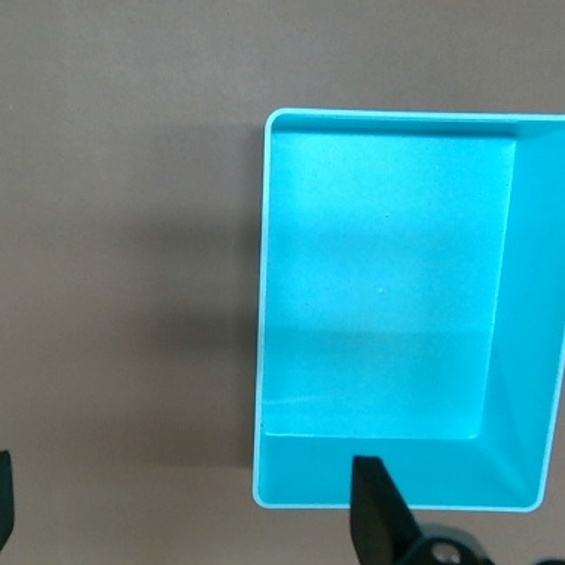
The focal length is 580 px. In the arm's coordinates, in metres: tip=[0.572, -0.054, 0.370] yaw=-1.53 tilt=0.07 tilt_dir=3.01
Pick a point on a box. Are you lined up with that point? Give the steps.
Box: pixel (547, 318)
Spot straight below the gripper: (213, 253)
Error right in the picture ≈ 0.265 m
Error up in the picture ≈ -0.043 m
Picture right, in the arm's axes = (cos(yaw), sin(yaw)) = (cos(-1.53), sin(-1.53)) = (0.041, -0.999)
Picture up, in the arm's axes = (-sin(yaw), cos(yaw)) = (0.999, 0.041)
Move = error right × picture right + error up × picture up = 0.265 × (0.041, -0.999) + (-0.043) × (0.999, 0.041) = (-0.032, -0.266) m
Goal = tip + move = (0.572, -0.054) + (-0.032, -0.266) = (0.540, -0.320) m
Distance to move = √((-0.032)² + (-0.266)²) = 0.268 m
Lined up (within 0.02 m)? 0.268 ≥ 0.02, so no
